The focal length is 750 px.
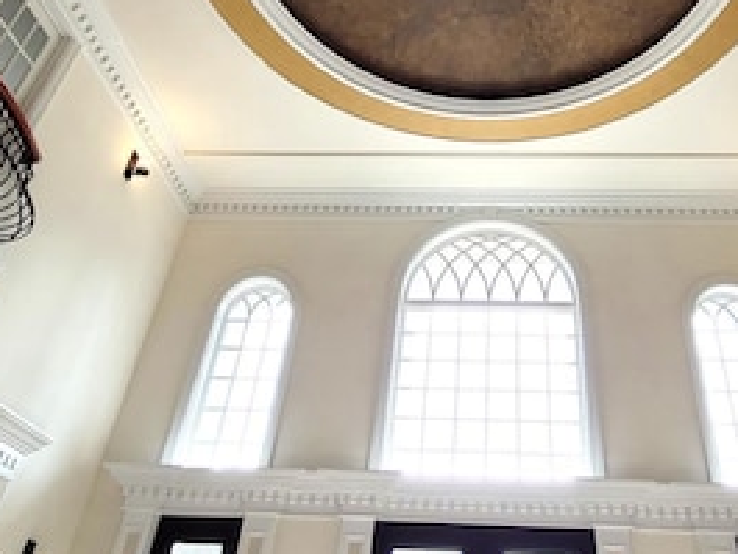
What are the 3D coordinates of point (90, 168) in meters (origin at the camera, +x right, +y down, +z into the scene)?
(-1.85, -0.79, 5.29)

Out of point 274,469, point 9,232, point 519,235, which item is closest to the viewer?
point 9,232

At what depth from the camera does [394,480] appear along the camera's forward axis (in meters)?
5.18

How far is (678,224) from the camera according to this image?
238 inches

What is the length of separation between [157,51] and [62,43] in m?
0.65

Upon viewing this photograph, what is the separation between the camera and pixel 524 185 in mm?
6231

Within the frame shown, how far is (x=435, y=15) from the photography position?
5.02 m

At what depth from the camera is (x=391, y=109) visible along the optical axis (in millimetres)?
5576

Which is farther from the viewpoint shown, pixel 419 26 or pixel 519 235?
pixel 519 235

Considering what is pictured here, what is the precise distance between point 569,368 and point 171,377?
9.76 ft

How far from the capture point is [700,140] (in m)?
5.56

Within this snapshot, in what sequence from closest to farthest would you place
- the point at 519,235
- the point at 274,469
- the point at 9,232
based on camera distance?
the point at 9,232
the point at 274,469
the point at 519,235

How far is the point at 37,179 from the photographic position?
469 cm

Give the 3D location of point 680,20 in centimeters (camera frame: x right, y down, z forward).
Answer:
(211, -173, 467)

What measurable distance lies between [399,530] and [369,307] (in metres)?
1.67

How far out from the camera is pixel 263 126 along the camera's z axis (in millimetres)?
6022

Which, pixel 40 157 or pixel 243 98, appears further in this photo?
pixel 243 98

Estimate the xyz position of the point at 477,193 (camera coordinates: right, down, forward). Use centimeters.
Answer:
(95, -75, 639)

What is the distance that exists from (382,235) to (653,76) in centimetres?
259

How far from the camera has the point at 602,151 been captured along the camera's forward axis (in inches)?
228

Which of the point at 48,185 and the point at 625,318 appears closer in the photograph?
the point at 48,185

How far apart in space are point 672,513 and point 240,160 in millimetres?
4164

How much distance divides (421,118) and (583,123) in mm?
1230
